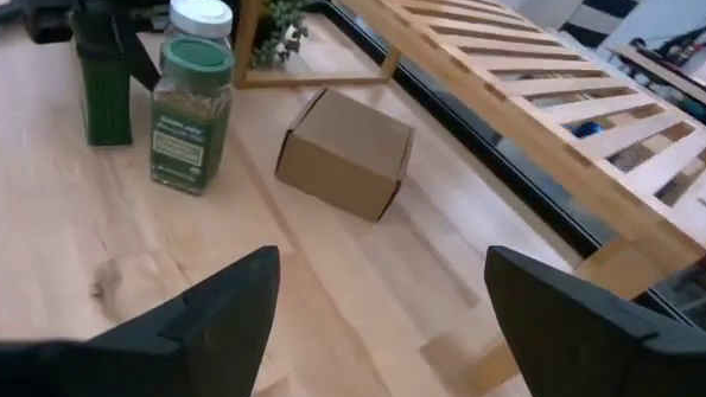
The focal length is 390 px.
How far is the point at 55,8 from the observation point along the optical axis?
303 mm

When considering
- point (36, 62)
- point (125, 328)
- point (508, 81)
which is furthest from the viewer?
point (36, 62)

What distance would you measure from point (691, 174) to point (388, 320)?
0.21 m

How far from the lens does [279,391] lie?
0.22 meters

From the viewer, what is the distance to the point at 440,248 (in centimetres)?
36.0

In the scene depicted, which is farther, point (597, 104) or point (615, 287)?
point (597, 104)

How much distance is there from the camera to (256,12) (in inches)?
15.01

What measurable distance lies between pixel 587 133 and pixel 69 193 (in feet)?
1.09

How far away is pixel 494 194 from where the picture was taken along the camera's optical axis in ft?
1.52

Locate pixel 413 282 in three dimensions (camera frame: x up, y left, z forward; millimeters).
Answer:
(-69, -50, 318)

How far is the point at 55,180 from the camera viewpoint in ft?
0.88

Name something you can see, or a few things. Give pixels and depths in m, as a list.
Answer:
- spices [192,126]: 0.255 m

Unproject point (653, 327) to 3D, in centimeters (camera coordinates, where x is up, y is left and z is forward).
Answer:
(-2.1, -4.8, 6.1)

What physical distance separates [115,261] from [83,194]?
6.3 cm

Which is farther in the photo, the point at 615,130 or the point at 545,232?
the point at 545,232

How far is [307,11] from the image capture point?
67.4cm

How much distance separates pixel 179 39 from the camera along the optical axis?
25.0 cm

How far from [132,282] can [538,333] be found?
235 millimetres
